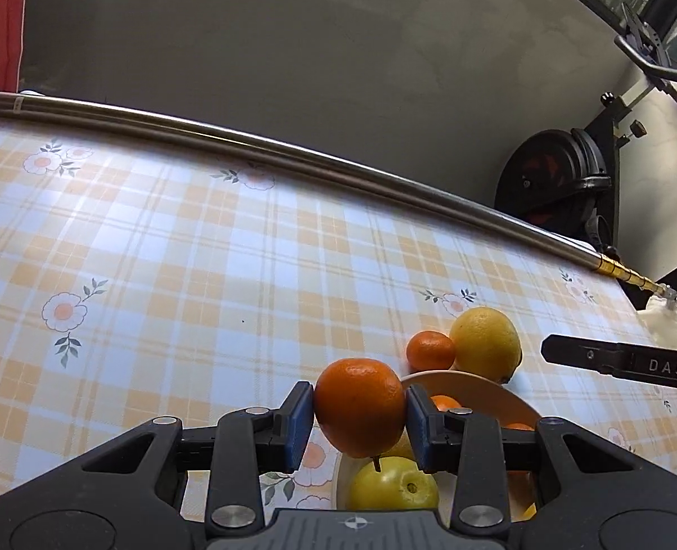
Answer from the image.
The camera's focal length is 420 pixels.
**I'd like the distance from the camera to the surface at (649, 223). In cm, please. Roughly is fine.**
110 centimeters

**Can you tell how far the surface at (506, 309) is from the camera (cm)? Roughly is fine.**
40 centimeters

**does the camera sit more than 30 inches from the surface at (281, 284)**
no

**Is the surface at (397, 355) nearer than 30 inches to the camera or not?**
yes

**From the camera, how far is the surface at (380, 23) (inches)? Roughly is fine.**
46 inches

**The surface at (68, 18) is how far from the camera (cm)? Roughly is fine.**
98 centimeters

